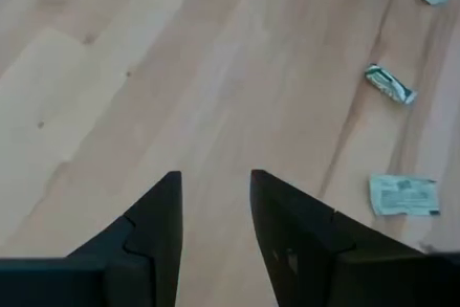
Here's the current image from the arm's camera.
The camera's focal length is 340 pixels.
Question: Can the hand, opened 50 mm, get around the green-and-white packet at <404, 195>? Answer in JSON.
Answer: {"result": true}

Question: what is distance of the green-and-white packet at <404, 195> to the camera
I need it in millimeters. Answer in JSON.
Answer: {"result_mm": 279}

